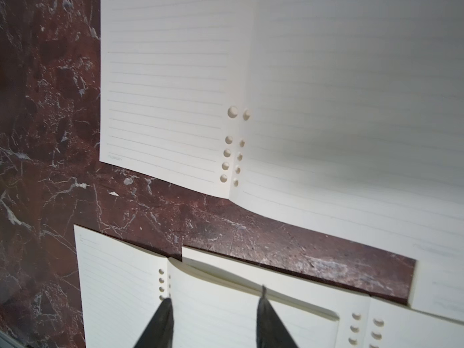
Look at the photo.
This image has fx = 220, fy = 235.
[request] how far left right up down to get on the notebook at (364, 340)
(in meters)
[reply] right by 0.103; down by 0.072
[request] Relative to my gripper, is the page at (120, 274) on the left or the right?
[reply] left
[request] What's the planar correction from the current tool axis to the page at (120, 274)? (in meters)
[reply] left by 0.110; down by 0.118
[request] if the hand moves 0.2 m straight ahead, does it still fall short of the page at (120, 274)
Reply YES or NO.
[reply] NO
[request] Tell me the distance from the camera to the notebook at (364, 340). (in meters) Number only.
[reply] 0.154
